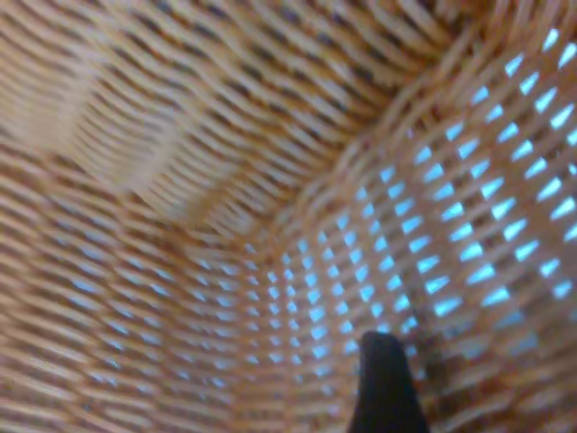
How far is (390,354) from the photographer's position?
0.359ft

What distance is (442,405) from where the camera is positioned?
109mm

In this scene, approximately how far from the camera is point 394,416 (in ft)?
0.287

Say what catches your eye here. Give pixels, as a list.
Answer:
- orange weave (225, 180)
